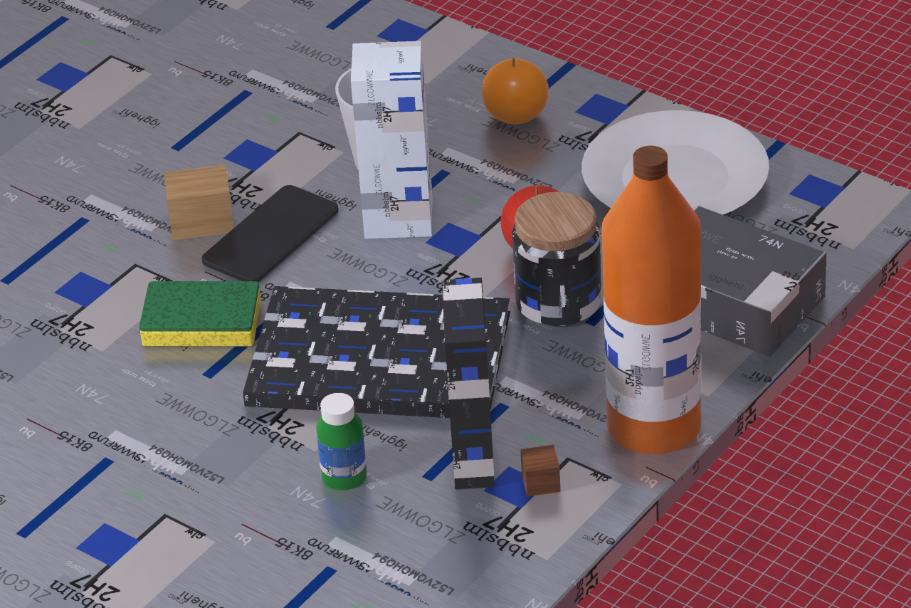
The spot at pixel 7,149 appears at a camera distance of 3.3 m.
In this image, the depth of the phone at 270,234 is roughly 3.2 m.
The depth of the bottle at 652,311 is 2.8 m.
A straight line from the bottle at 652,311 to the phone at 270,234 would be 0.5 m long.
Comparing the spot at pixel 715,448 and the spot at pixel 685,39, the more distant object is the spot at pixel 685,39.
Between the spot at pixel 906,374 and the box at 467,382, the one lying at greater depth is the spot at pixel 906,374.
